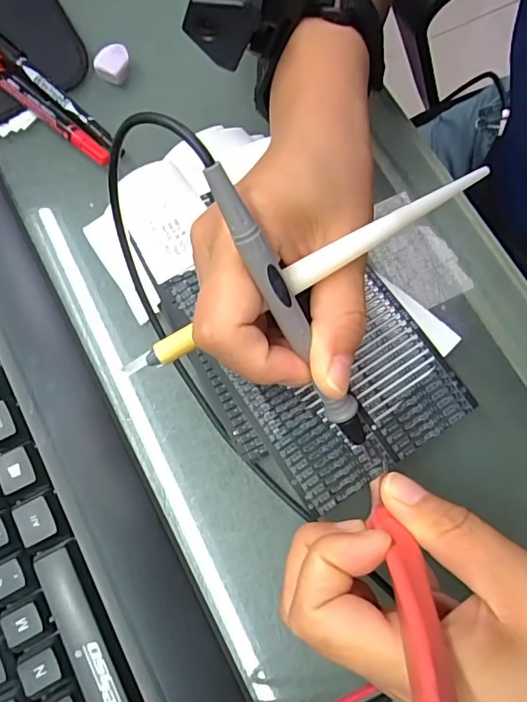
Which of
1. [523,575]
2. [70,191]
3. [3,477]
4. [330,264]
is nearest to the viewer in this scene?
[523,575]

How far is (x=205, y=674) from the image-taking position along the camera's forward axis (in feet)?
0.72

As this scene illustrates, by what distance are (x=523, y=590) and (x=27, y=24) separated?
1.317 feet

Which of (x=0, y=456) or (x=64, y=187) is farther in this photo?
(x=64, y=187)

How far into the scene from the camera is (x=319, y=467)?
0.777 ft

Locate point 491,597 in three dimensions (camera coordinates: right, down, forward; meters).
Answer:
(0.071, 0.077, 0.164)

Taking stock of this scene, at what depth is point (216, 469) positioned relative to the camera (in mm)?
255

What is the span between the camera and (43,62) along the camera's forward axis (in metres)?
0.32

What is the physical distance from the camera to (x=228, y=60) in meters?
0.24

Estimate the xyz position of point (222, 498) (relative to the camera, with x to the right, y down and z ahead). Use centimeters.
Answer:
(-2.1, 7.2, 25.2)

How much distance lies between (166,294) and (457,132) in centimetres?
41.2

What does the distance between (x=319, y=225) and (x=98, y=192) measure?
16.2 cm

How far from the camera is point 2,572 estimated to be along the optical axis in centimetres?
21.2

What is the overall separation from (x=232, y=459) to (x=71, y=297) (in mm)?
126

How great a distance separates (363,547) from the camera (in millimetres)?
171

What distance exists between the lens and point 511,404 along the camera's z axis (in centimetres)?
26.0

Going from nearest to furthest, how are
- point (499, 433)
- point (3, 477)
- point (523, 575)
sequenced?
point (523, 575) → point (3, 477) → point (499, 433)

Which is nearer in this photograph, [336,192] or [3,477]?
[336,192]

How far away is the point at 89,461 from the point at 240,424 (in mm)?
74

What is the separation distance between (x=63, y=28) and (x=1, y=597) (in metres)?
0.33

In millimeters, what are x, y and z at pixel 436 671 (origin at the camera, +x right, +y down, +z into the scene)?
(43, 80, 131)

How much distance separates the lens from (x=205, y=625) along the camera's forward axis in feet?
0.75

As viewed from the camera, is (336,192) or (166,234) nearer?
(336,192)
